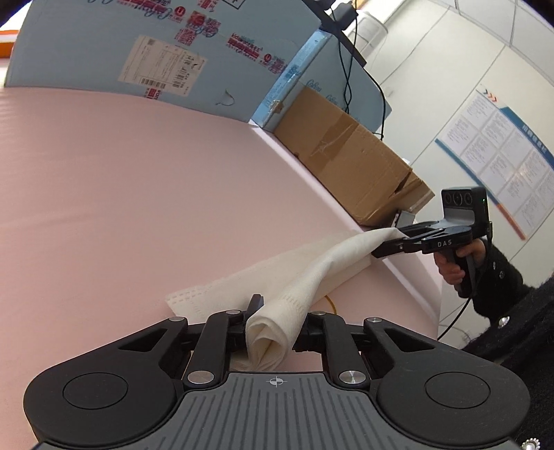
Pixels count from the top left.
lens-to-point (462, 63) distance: 142.7 centimeters
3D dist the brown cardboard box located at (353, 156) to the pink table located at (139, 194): 37.2 centimeters
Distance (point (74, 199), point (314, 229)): 26.0 centimeters
